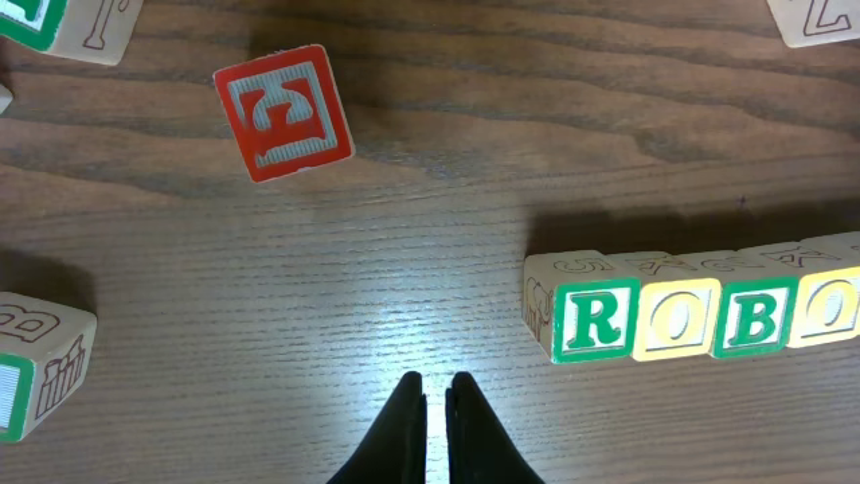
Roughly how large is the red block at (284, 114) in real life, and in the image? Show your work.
Actual size ≈ 2.9 cm
Endpoints: (267, 57), (300, 169)
Size in pixels = √((300 − 267)² + (169 − 57)²) = 117 px
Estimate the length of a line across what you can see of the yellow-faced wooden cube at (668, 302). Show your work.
Actual size ≈ 3.8 cm
Endpoints: (663, 253), (674, 356)
Size in pixels = √((674 − 663)² + (356 − 253)²) = 104 px
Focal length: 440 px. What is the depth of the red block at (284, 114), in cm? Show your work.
Distance from the camera = focal length × actual size ÷ size in pixels = 440 × 2.9 ÷ 117 = 10.9 cm
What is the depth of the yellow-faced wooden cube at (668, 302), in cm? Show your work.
Distance from the camera = focal length × actual size ÷ size in pixels = 440 × 3.8 ÷ 104 = 16.1 cm
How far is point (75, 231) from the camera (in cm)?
14.3
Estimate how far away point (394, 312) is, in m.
0.17
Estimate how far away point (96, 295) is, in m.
0.15
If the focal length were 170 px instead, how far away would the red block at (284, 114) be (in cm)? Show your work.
Distance from the camera = focal length × actual size ÷ size in pixels = 170 × 2.9 ÷ 117 = 4.2 cm
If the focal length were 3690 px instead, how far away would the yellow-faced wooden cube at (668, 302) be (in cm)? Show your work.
Distance from the camera = focal length × actual size ÷ size in pixels = 3690 × 3.8 ÷ 104 = 134.8 cm
